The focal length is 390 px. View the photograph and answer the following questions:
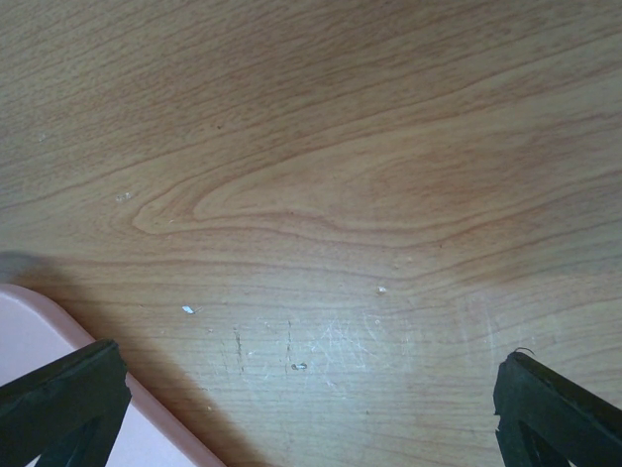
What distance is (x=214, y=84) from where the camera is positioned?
11.9cm

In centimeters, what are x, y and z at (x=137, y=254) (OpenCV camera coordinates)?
(-6.6, 0.8, 14.7)

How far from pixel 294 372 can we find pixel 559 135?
0.12 metres

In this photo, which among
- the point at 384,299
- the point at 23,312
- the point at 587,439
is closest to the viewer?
the point at 587,439

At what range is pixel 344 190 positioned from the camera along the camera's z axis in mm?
120

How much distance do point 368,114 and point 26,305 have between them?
0.483 ft

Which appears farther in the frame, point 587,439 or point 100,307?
point 100,307

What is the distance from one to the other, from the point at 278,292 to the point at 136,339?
70 mm

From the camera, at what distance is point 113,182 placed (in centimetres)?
14.0

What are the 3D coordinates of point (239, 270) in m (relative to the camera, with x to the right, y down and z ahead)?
(-0.025, 0.013, 0.138)

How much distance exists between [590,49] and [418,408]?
0.12 meters

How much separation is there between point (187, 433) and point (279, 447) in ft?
0.13

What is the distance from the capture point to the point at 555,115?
100 mm

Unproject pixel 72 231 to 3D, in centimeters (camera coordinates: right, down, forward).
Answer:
(-9.4, -0.1, 15.1)

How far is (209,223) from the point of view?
5.32 inches

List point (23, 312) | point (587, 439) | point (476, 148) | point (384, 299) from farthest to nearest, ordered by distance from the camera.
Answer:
point (23, 312), point (384, 299), point (476, 148), point (587, 439)

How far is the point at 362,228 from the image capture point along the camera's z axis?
0.401 ft

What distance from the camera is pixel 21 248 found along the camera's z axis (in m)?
0.16

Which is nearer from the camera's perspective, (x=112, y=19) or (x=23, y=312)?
(x=112, y=19)

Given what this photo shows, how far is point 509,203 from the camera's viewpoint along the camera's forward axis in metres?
0.11

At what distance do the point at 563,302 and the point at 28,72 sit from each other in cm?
19.1

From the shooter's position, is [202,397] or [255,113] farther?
[202,397]

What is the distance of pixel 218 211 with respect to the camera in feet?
0.43
